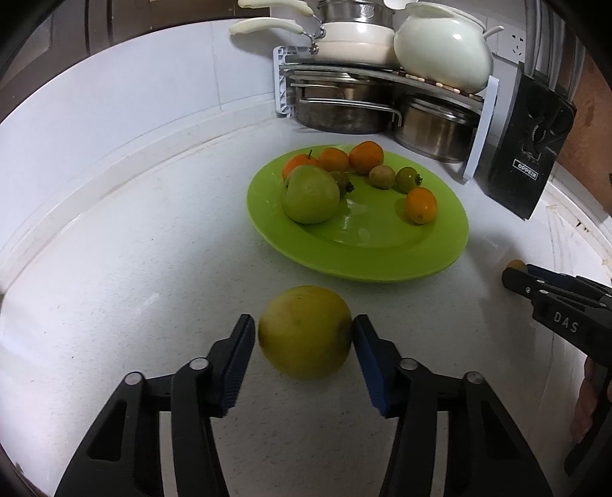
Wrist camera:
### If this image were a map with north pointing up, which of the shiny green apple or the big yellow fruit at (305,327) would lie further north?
the shiny green apple

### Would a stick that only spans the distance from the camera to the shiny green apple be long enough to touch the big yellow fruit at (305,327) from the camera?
yes

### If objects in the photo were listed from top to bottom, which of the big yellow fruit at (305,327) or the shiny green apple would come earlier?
the shiny green apple

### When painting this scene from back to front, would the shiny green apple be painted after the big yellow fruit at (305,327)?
no

